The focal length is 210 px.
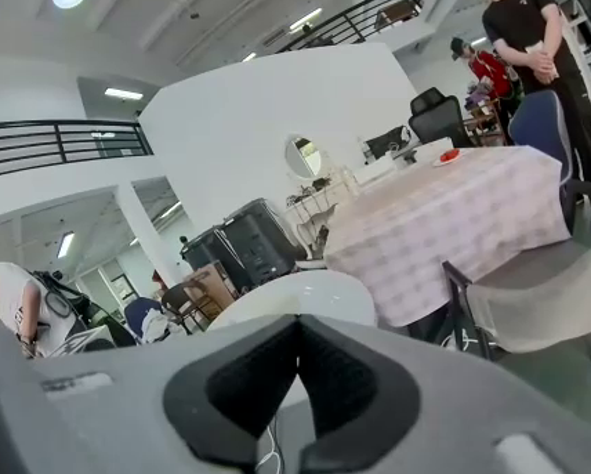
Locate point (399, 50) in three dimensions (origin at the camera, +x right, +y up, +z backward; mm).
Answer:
(2027, 3521, -2819)

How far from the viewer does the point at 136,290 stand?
6.695m

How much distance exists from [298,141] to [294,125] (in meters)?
0.224

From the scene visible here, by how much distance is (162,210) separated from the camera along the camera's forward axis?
534.9 centimetres

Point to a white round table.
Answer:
[304,300]

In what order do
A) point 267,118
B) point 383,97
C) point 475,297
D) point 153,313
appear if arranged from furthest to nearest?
point 267,118 → point 383,97 → point 153,313 → point 475,297

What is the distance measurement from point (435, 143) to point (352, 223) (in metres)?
1.511

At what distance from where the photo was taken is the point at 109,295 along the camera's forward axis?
5.865 m

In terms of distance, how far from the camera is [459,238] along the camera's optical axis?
18.90 inches

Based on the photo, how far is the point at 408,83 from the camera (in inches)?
76.70

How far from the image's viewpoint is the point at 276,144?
2.544 metres

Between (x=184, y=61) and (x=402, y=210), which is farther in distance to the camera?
(x=184, y=61)

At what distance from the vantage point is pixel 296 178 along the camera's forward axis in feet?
8.662

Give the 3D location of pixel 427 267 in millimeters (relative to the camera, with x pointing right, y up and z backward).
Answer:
(369, -93, -533)

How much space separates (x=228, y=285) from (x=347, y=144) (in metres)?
2.236

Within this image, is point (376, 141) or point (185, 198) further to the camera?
point (185, 198)

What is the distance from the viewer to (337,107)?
223.2cm

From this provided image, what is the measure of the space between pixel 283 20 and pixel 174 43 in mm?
3372
